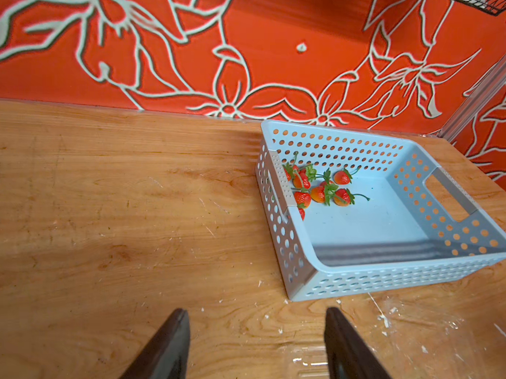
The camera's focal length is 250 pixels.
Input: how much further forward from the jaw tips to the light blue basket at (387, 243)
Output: 21.8 cm
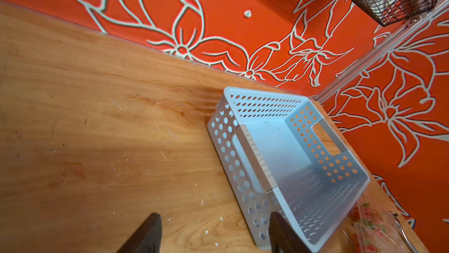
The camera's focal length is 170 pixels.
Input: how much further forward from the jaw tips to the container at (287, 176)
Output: 19.0 cm
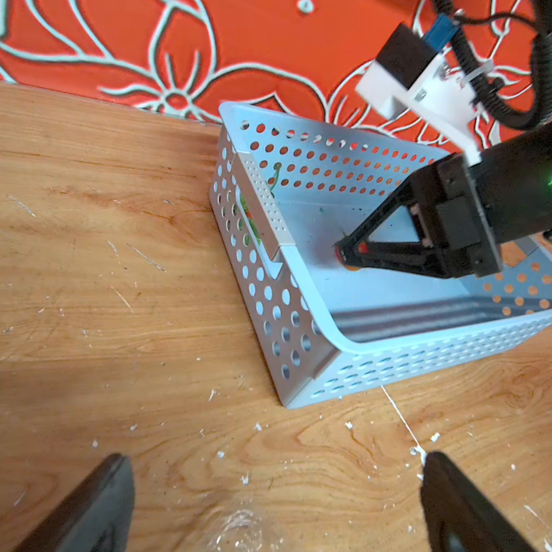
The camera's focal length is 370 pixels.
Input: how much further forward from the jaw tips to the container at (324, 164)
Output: 29.4 cm
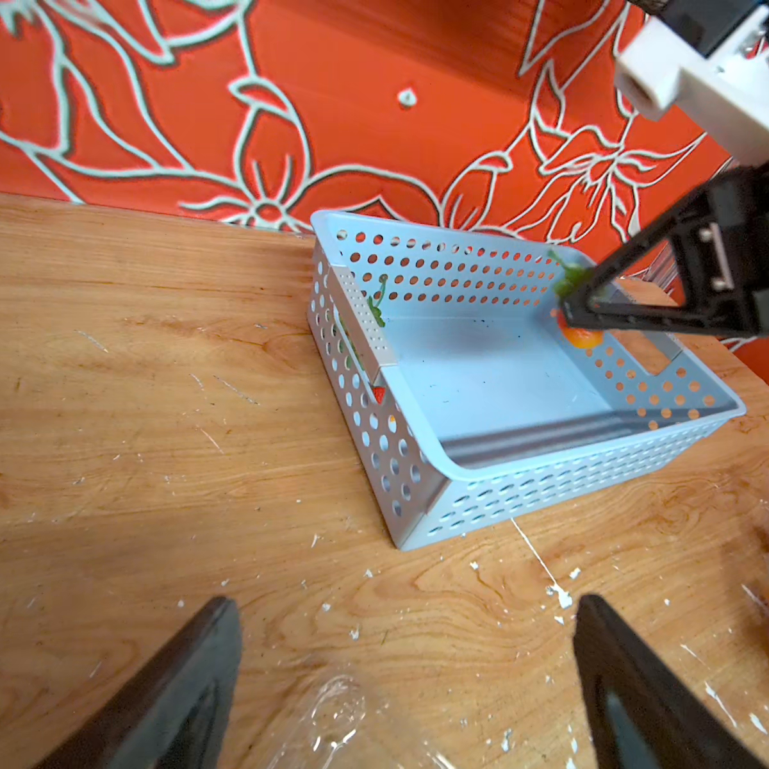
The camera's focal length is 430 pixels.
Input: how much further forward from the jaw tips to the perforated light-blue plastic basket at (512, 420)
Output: 22.7 cm
